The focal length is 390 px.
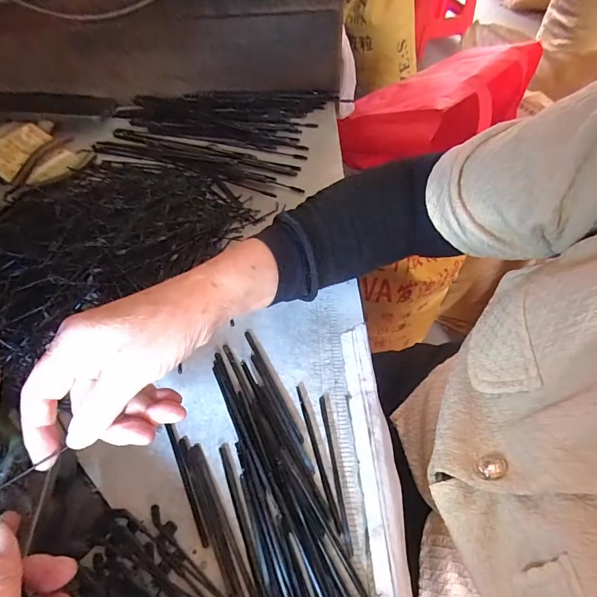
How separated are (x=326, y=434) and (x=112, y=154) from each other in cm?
40.7

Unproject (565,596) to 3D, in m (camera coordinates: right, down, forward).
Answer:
(0.118, 0.132, 0.175)

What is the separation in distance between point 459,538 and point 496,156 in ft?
0.784

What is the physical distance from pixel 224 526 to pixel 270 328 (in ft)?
0.480

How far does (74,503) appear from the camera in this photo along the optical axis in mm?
259

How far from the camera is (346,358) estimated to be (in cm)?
31.2

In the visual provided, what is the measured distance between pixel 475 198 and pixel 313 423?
194 millimetres

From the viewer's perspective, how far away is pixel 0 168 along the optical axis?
43.0cm

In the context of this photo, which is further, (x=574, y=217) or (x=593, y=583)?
(x=574, y=217)

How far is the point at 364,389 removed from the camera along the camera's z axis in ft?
0.970

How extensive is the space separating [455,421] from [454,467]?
0.108ft

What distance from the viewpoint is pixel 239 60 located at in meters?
0.513

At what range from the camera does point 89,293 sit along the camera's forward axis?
0.327 m

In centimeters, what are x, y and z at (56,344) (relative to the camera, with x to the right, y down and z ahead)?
(-13.3, 2.5, 21.6)

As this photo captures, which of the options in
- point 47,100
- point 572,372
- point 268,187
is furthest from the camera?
point 47,100

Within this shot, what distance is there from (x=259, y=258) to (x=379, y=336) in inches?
22.49

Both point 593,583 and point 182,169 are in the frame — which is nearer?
point 593,583

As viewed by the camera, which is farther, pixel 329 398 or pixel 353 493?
pixel 329 398

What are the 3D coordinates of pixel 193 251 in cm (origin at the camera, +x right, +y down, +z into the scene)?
(-9.7, -4.4, 36.5)

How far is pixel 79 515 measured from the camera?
0.255 meters

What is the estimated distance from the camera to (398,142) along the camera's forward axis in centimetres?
66.0

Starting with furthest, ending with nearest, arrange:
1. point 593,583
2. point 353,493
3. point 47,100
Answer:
point 47,100
point 353,493
point 593,583

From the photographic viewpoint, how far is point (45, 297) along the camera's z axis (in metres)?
0.313
